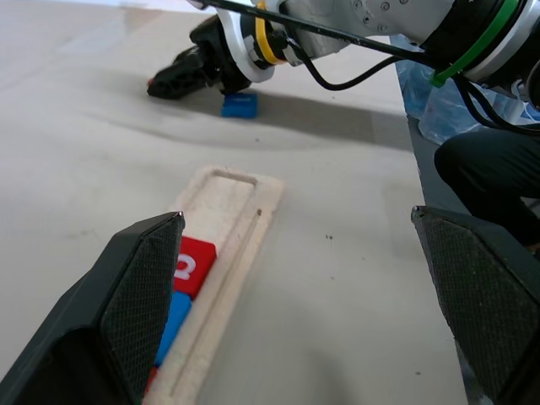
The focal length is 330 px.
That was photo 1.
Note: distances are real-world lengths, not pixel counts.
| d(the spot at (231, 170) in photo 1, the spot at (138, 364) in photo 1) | 17 cm |
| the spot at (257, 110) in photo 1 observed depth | 30 cm |
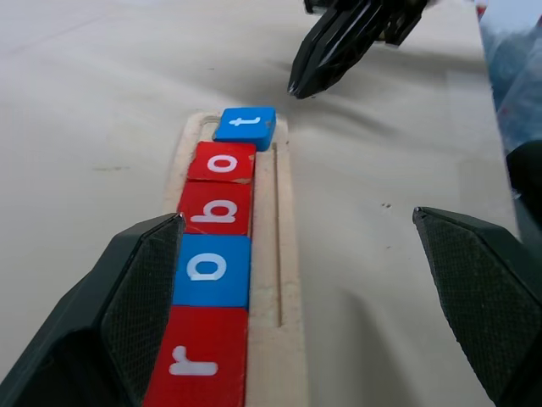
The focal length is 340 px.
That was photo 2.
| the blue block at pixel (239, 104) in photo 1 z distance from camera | 29 cm |
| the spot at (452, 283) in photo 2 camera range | 8 cm |
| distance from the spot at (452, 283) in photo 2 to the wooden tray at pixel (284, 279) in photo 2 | 6 cm |
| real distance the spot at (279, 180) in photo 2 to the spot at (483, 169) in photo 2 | 12 cm |
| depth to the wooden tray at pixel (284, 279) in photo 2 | 13 cm |
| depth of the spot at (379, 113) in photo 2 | 23 cm |
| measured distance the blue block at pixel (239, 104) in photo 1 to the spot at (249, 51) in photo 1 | 4 cm |
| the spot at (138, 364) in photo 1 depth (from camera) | 7 cm |
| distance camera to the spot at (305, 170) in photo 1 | 24 cm |
